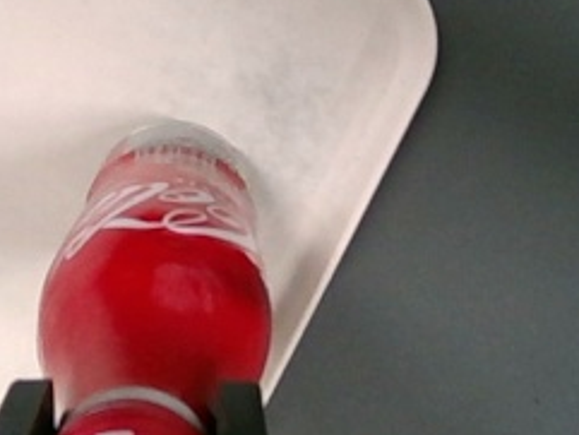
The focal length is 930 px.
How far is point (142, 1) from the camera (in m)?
0.319
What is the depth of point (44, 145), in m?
0.322
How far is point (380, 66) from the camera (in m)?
0.320
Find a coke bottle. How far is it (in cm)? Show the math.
Position in the image: (154, 301)
Endpoints: (47, 371), (256, 378)
Apparent span = sqrt((256 - 47)**2 + (378 - 371)**2) = 209 px
True span ~ 4.0 cm
Distance from the camera = focal length * true span / apparent span = 930 * 4.0 / 209 = 17.8 cm
